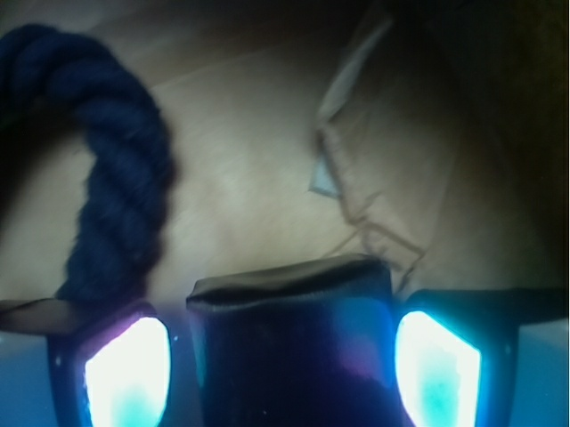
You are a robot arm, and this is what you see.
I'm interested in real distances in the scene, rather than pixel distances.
Prompt: Distance from point (354,105) to point (438,111)?
Response: 2.7 cm

Prompt: What's the distance from my viewpoint to point (438,111)?
Response: 8.6 cm

Prompt: Tell me how far it is between point (215,76) and point (273,174).
Response: 3.2 cm

Prompt: What's the distance from my viewpoint to point (215,76)?
Response: 8.1 cm

Prompt: How far does point (388,258) lie from the point of view of this shot?
Response: 8.1 cm

